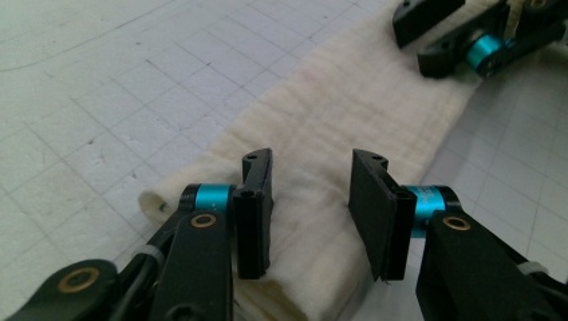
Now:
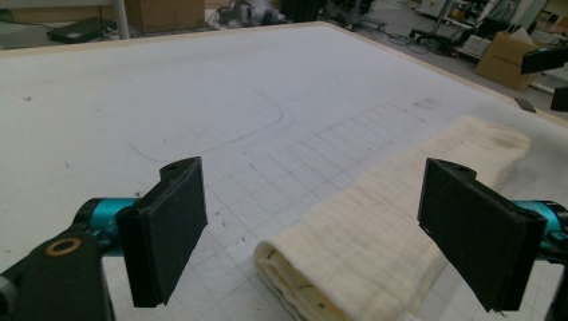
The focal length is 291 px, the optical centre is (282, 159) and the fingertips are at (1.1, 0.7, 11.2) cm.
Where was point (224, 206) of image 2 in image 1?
[102, 129]
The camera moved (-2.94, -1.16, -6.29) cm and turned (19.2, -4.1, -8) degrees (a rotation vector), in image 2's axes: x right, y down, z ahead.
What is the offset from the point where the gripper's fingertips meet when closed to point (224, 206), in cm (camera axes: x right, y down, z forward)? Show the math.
Match in image 1: (102, 129)
Lens distortion: small
Corrected for the turn = (102, 129) rotated by (-19.2, 4.1, 8) degrees = (127, 204)
Parallax in x = 127 - 224 = -97 px
Pixels from centre = 127 - 282 = -155 px
Depth = (focal length * move right - pixels from centre * move ahead) / parallax = (291 * (-2.94) - (-155) * (-6.29)) / (-97) = (-855.54 - 974.95) / (-97) = -1830.49 / (-97) = 18.9 cm
Right of the camera = (x - centre x) * depth / focal length = (224 - 282) * 18.9 / 291 = -3.8 cm
Down from the camera = (y - centre y) * depth / focal length = (206 - 159) * 18.9 / 291 = 3.1 cm
From the fingertips = (right, down, depth) - fingertips = (-3.8, 3.1, 18.9) - (1.1, 0.7, 11.2) = (-4.9, 2.4, 7.7) cm
Would closing now pinch that exact spot? no
